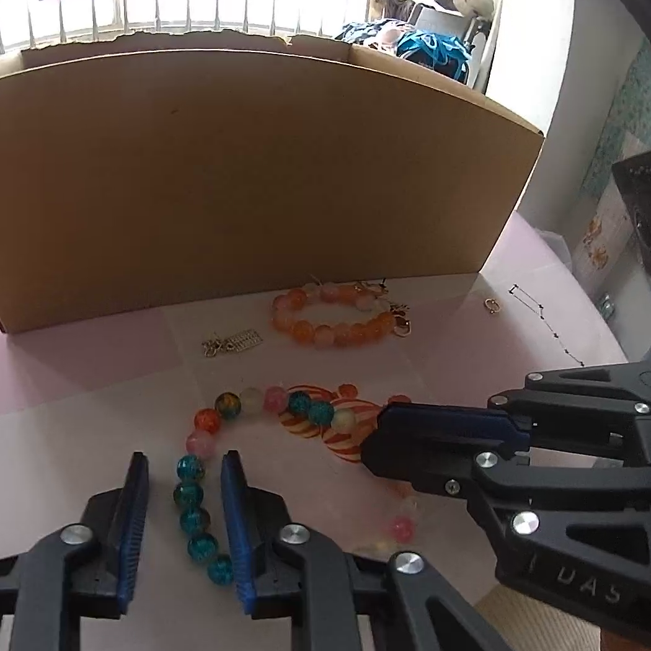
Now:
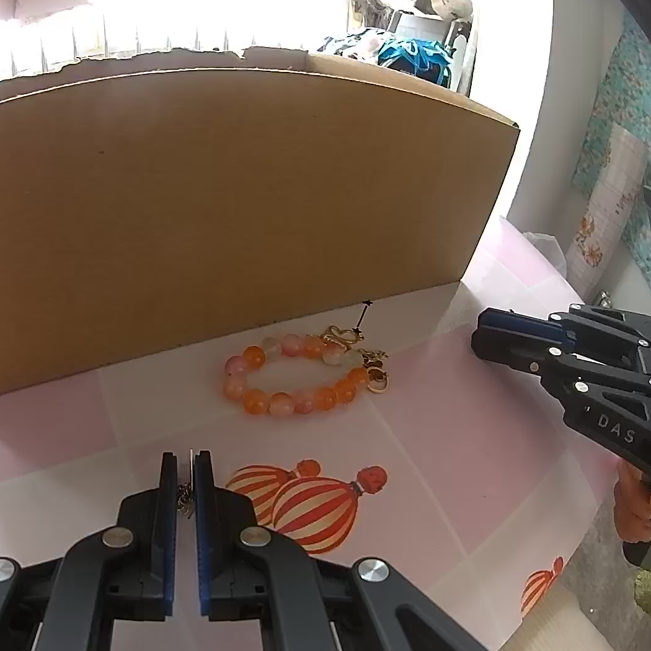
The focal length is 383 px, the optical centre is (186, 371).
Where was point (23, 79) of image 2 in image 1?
[78, 44]
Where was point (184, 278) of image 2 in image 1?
[245, 222]
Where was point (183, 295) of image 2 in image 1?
[242, 237]
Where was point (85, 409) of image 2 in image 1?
[148, 334]
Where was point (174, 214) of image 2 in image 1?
[246, 165]
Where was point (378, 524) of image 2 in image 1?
hidden
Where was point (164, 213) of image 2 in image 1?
[239, 163]
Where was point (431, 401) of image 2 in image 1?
[447, 347]
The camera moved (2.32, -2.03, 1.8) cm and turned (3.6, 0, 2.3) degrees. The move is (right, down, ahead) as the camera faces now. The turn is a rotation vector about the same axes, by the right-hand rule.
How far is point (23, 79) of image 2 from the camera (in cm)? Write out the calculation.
In image 1: (78, 44)
Lens distortion: too large to triangulate
Estimated depth ≈ 20.3 cm
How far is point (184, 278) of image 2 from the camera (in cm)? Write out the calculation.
In image 1: (245, 222)
Lens distortion: too large to triangulate
Estimated depth ≈ 13.6 cm
